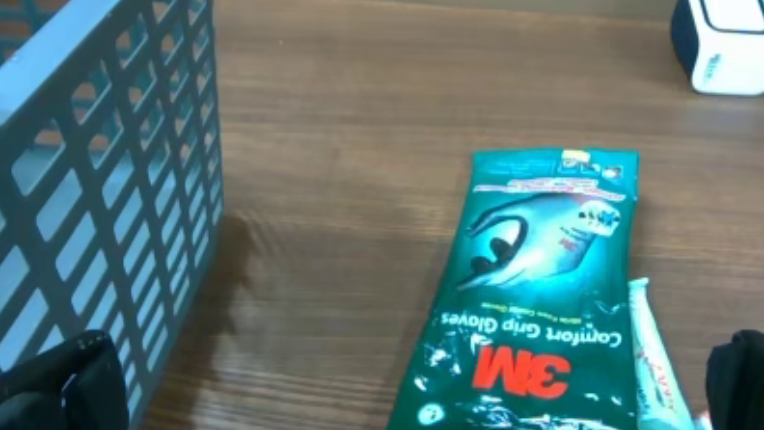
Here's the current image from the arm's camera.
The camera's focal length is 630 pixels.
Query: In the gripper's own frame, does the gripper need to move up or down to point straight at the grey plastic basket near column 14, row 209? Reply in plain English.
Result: In gripper coordinates, the vertical direction toward the grey plastic basket near column 14, row 209 is down.
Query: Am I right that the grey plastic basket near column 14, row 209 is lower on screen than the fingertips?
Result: No.
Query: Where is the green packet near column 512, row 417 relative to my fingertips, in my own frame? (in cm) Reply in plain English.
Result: Move the gripper 4.8 cm right, 21.9 cm down and 17.5 cm forward.
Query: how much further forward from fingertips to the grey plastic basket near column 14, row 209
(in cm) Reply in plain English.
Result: 9.5 cm from the fingertips.
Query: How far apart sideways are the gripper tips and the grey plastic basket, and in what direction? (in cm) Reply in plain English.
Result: I'd say 12.9 cm left.
